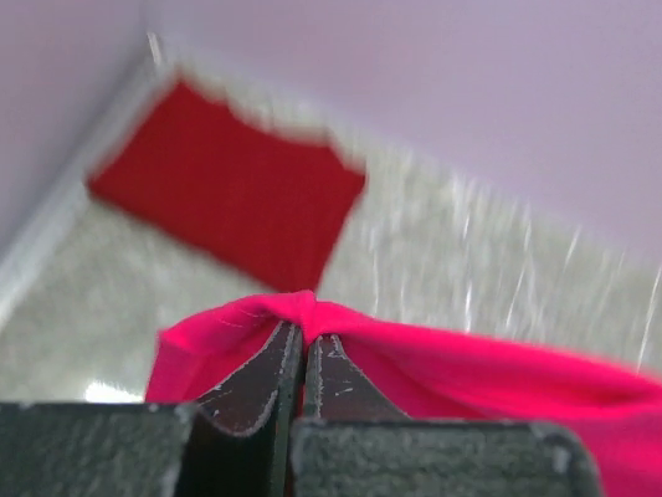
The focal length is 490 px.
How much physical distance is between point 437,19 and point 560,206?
33.7 centimetres

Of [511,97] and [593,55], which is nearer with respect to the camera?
[593,55]

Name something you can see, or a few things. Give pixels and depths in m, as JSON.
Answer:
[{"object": "cloth", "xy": [532, 382], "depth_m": 0.152}]

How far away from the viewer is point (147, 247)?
52.0 centimetres

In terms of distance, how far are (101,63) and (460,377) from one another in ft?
1.920

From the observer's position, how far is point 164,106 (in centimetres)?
58.2

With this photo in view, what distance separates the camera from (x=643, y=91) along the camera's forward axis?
0.541m

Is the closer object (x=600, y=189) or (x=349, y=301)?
(x=349, y=301)

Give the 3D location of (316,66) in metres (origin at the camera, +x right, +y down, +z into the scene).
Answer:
(-0.019, -0.235, 0.636)

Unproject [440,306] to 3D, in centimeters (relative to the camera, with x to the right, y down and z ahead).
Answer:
(13.5, 7.1, 59.6)

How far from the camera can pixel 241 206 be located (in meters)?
0.551

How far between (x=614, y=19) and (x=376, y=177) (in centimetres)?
31.0

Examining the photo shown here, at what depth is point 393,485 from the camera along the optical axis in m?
0.030

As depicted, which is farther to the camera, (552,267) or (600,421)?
(552,267)

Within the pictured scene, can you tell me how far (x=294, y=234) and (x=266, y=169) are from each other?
0.091 meters

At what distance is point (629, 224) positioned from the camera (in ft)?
2.307

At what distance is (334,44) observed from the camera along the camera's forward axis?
602 mm

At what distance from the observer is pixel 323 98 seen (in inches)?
26.60
